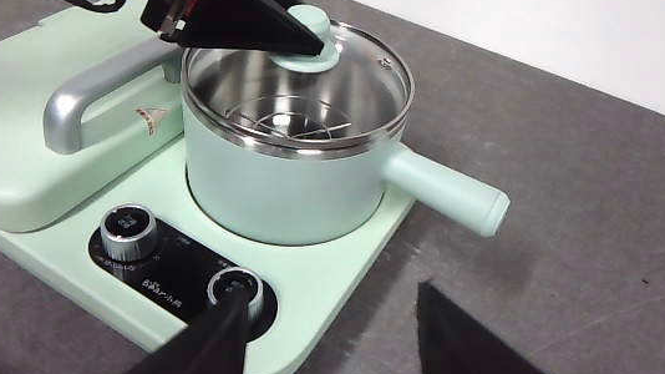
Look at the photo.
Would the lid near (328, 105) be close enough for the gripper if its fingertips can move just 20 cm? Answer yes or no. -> no
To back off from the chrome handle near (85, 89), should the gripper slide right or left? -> right
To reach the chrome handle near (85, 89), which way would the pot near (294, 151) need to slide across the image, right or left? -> left
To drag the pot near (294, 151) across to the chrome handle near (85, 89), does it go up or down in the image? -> up
